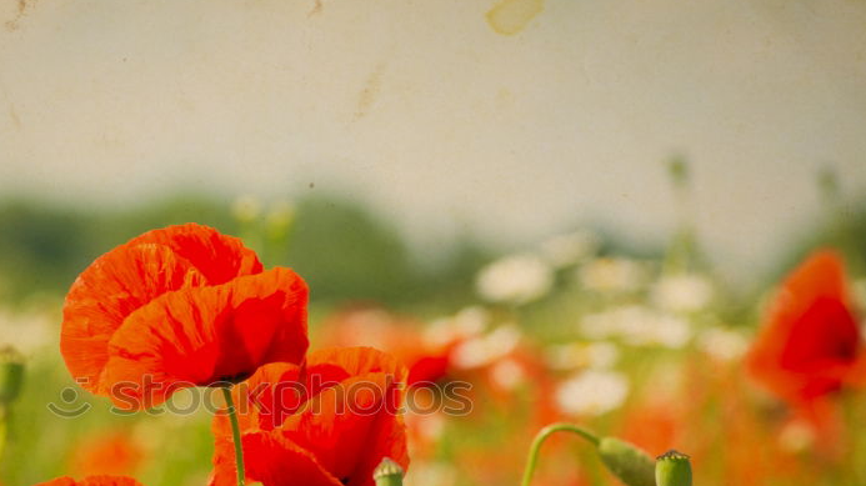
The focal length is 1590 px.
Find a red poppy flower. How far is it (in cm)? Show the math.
Pixel: (180, 315)
Opposite edges: (60, 335), (305, 295)
Apparent span = sqrt((305 - 60)^2 + (335 - 295)^2) = 248 px
True span: about 6.3 cm
Distance = focal length * true span / apparent span = 1590 * 6.3 / 248 = 40.4 cm
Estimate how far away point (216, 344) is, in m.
0.399
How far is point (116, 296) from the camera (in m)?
0.406
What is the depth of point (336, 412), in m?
0.406
